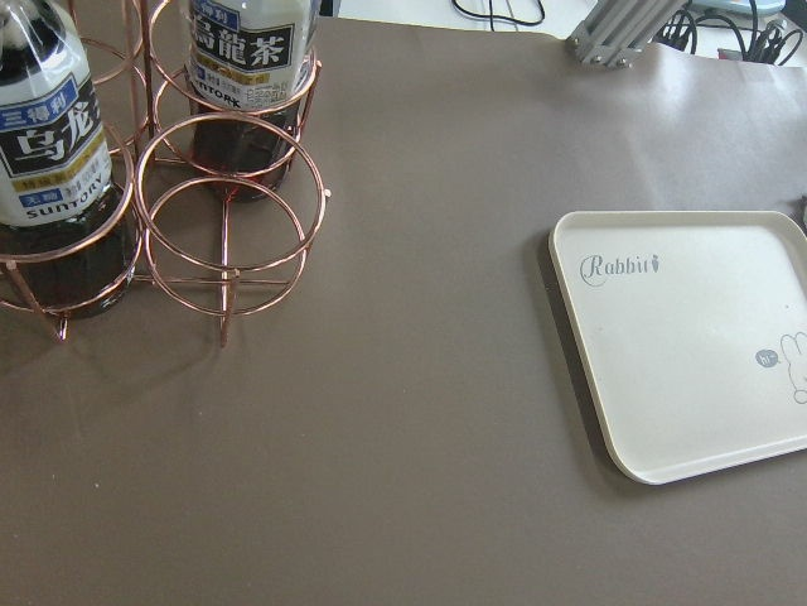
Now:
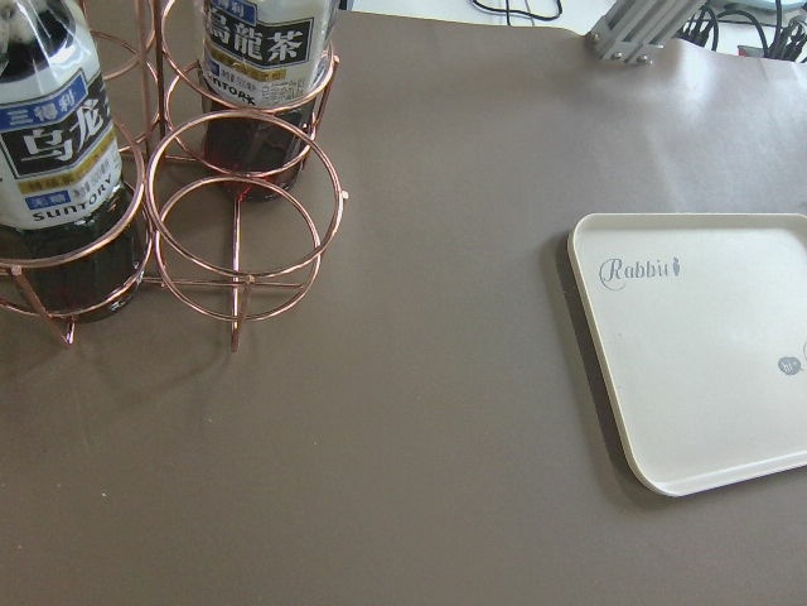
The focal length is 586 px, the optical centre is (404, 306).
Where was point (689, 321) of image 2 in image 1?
[668, 315]
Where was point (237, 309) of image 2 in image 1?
[226, 305]
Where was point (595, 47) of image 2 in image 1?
[575, 51]
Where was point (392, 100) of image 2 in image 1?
[377, 103]
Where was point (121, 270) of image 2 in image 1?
[112, 267]
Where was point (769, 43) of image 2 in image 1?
[747, 46]
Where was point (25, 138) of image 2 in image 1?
[19, 138]
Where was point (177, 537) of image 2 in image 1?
[168, 526]
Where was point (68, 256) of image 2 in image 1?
[60, 252]
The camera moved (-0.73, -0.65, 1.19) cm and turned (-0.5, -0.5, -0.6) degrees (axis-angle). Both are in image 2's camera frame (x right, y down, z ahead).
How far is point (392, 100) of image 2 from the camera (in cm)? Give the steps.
Same point in image 1: (377, 103)
Lens distortion: small
Corrected for the turn = (377, 103) rotated by (0.5, 0.5, 0.6) degrees = (384, 97)
Shift in x = 384 − 392 = -8 px, too small to triangulate
Depth ≈ 46.3 cm
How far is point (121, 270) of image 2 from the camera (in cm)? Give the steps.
Same point in image 1: (112, 267)
Lens distortion: small
Corrected for the turn = (112, 267) rotated by (0.5, 0.5, 0.6) degrees = (119, 259)
Shift in y = 259 − 270 = -11 px
Pixels from centre = 259 − 306 = -47 px
Depth = (focal length × move down − pixels from centre × move ahead) / shift = (586 × (-0.65) − (-47) × 1.19) / (-11) = (-380.9 − (-55.93)) / (-11) = -324.97 / (-11) = 29.5 cm
